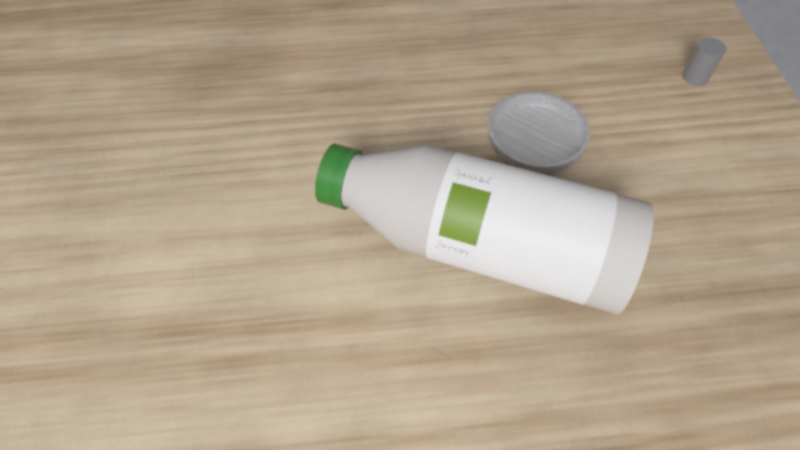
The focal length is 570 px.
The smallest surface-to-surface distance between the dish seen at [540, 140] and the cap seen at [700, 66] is 79 mm.
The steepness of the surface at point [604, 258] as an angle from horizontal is 41 degrees.
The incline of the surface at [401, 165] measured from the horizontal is 24 degrees.
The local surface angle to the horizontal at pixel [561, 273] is 67 degrees.
